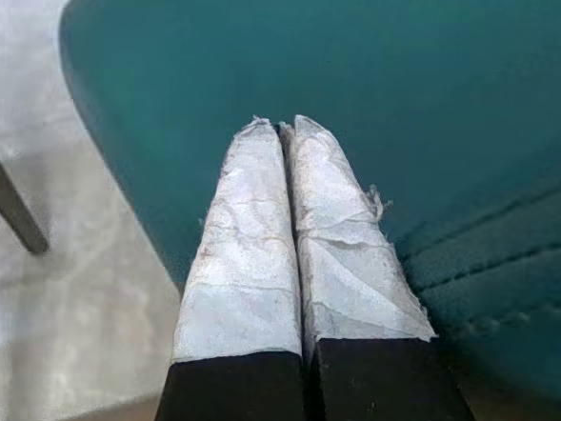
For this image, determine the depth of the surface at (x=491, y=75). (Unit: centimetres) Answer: Approximately 28.5 centimetres.
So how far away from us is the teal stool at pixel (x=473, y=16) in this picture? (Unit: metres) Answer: Approximately 0.312 metres.
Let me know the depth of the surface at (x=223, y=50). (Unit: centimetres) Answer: Approximately 32.0 centimetres.
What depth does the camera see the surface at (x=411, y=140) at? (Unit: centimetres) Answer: Approximately 26.2 centimetres.
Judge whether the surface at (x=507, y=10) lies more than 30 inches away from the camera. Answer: No.
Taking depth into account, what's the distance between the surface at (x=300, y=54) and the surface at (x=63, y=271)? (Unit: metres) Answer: Approximately 0.796 metres.
